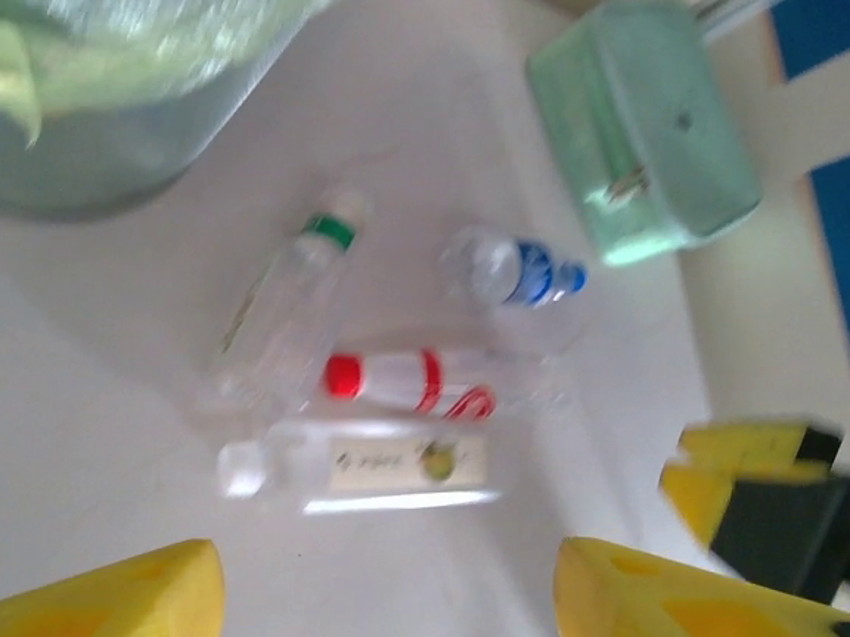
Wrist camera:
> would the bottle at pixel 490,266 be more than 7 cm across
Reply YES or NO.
NO
